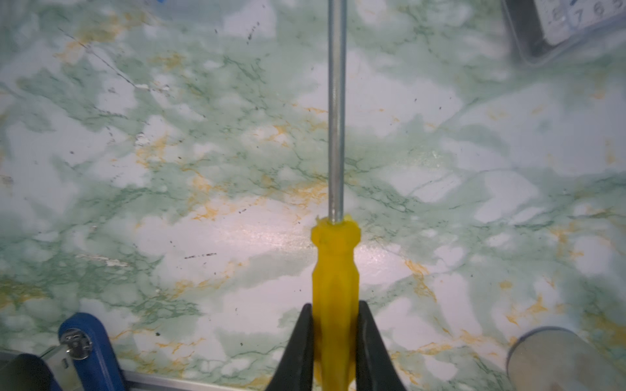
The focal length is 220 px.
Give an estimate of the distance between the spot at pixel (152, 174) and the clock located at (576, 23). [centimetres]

It's about 28.8 centimetres.

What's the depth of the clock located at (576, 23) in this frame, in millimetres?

119 millimetres.

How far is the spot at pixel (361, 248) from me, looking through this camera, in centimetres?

Estimated at 17.4 centimetres.

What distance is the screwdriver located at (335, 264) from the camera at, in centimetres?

That's 7.4 centimetres.

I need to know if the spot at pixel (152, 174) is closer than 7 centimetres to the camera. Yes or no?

No

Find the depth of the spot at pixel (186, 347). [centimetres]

The spot at pixel (186, 347) sits about 19.9 centimetres away.

